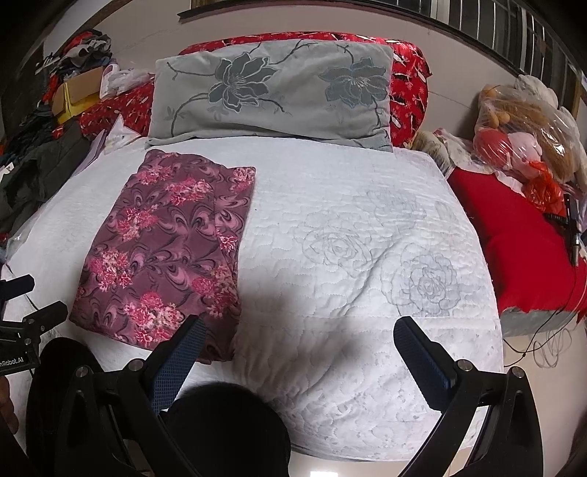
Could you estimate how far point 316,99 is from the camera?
425 mm

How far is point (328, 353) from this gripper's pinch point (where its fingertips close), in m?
0.104

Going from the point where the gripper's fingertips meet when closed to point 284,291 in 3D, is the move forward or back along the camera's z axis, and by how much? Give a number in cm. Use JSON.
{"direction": "forward", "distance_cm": 11.2}

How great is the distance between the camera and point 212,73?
40.1cm

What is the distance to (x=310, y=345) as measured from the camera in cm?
21.0

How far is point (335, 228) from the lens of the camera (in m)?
0.299

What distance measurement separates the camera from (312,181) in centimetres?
37.0

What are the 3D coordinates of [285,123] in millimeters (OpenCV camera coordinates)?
(-27, -291, 458)

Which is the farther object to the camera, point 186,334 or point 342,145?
point 342,145

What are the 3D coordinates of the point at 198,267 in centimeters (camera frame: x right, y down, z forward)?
(-10.4, 1.7, 22.3)

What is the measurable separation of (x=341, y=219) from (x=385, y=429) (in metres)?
0.273

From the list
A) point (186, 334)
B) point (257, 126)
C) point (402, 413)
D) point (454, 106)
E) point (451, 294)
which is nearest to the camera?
point (186, 334)

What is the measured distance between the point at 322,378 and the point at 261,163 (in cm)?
37.3

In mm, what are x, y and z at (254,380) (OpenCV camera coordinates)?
(-45, 136, 208)

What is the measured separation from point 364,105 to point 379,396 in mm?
546

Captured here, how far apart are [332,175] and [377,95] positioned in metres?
0.268

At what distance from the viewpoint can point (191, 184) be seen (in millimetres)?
283

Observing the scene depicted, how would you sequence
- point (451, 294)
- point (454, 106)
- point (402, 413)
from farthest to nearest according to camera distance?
point (454, 106) > point (451, 294) > point (402, 413)

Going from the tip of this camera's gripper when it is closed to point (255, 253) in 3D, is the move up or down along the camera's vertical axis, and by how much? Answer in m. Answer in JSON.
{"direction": "up", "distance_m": 0.033}

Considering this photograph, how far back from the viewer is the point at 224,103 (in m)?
0.433

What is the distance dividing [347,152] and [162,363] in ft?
1.603

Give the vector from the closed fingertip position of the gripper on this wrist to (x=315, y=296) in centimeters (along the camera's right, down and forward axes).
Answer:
(1.8, 1.2, 11.0)

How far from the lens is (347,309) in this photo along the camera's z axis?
0.228 meters

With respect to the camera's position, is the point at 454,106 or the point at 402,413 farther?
the point at 454,106

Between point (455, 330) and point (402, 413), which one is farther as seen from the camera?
point (455, 330)

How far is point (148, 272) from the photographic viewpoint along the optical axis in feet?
0.679

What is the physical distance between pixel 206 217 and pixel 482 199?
63.9cm
